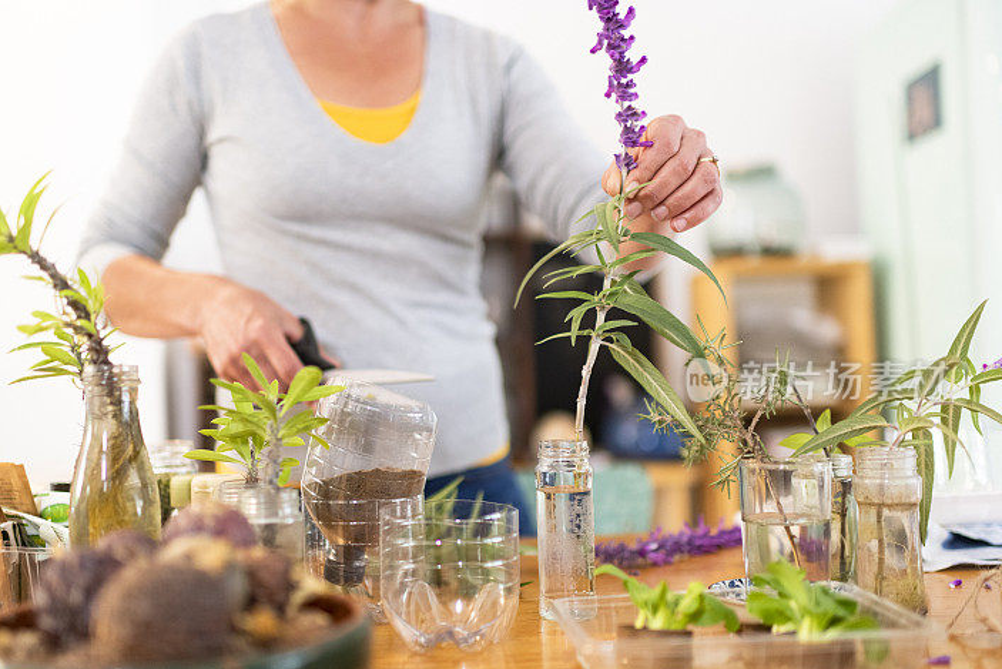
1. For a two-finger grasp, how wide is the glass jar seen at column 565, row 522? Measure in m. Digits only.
0.036
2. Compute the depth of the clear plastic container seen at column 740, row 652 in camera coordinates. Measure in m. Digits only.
0.708
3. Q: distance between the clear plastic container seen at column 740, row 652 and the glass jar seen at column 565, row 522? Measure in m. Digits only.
0.181
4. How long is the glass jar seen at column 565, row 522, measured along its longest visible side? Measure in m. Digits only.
0.114
